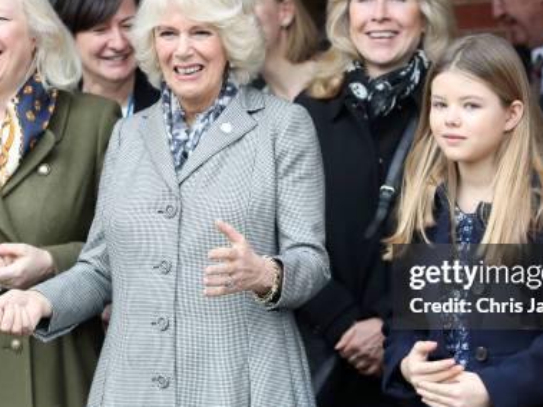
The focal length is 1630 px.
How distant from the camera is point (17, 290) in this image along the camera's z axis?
4.10 m

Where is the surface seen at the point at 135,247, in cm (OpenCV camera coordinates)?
(-34, 11, 404)

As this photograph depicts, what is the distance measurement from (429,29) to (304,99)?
0.43 m

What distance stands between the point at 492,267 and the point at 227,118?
0.77 metres

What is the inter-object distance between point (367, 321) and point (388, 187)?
0.38 m

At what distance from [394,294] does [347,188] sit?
0.44 metres

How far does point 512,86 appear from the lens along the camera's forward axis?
4181 mm

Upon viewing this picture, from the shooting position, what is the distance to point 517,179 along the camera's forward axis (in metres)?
4.08

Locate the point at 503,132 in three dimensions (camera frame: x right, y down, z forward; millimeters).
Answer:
(595, -182, 4168)

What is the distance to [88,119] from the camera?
4551 mm

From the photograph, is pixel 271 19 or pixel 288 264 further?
pixel 271 19

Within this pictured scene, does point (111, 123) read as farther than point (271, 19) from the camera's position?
No

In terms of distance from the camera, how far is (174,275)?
13.1ft

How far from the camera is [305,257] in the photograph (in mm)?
3952

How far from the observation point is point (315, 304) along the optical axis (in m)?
4.49

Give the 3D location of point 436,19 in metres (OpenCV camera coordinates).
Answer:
(0.49, -0.55, 4.85)

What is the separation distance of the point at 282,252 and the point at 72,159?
79 cm

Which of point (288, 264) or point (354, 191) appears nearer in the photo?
point (288, 264)

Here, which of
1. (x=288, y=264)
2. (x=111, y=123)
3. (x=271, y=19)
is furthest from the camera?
(x=271, y=19)

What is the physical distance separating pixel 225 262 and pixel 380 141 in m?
1.13

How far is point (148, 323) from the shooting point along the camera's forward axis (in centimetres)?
399

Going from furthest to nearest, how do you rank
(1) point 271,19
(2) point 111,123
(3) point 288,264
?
1. (1) point 271,19
2. (2) point 111,123
3. (3) point 288,264

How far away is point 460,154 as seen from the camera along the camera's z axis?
4.11 metres
